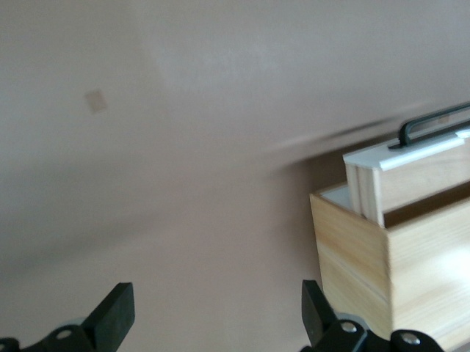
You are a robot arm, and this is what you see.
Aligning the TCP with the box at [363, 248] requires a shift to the right.
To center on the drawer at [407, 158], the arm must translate right.
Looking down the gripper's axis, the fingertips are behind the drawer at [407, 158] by 22cm.
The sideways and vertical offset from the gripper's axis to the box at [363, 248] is 21cm right and 7cm down.
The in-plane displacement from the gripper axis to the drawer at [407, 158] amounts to 23cm right and 7cm up.
